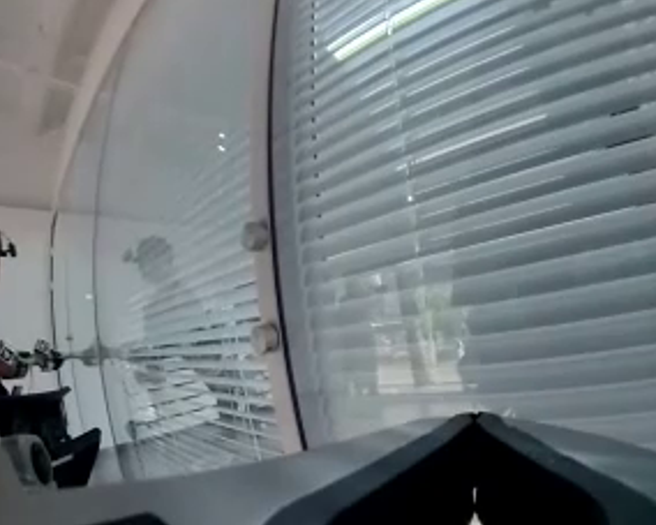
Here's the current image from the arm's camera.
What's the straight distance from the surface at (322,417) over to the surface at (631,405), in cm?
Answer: Best guess: 30.0 cm.
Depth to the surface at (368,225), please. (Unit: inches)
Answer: Close to 13.1 in.
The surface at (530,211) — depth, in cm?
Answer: The camera is 21.5 cm from the surface at (530,211).
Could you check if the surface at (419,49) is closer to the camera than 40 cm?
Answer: Yes.
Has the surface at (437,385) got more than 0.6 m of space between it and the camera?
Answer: No.
